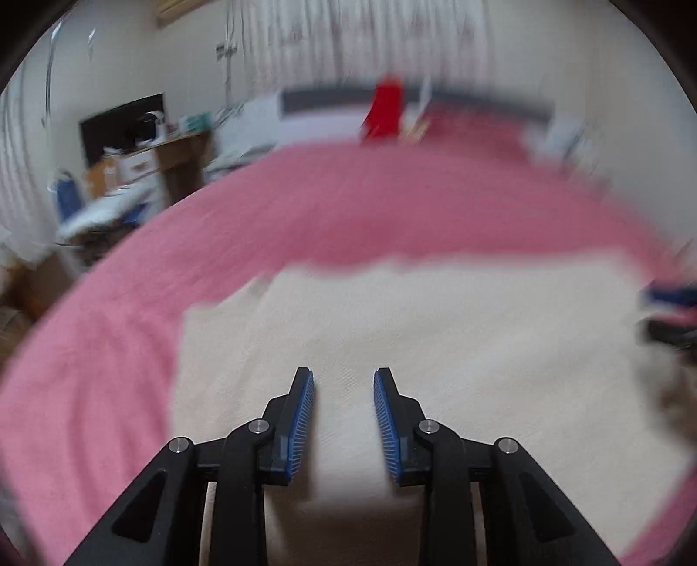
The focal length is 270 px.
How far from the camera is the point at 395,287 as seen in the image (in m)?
0.18

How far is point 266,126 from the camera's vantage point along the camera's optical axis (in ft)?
5.21

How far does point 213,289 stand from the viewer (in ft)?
0.75

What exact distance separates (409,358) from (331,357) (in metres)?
0.04

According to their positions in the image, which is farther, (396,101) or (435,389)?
(396,101)

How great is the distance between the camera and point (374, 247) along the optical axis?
265mm

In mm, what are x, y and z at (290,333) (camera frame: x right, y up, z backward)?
(-33, -19, -162)

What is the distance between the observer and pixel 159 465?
0.05 m

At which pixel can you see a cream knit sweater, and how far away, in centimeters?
(435,327), 15.5 centimeters

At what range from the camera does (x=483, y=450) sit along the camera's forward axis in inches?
2.61

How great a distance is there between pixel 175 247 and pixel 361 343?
32.1 cm

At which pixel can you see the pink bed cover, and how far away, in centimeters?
(348,209), 35.2 centimeters

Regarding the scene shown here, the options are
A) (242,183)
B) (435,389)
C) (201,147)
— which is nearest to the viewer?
(435,389)

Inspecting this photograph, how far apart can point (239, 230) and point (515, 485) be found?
369 millimetres

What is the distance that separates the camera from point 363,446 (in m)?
0.11

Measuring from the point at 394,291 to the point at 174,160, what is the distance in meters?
2.06

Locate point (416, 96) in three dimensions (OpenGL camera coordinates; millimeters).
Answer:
(466, 1320, -1301)

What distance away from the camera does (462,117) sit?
1.20 m

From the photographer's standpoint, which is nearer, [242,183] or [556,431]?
[556,431]
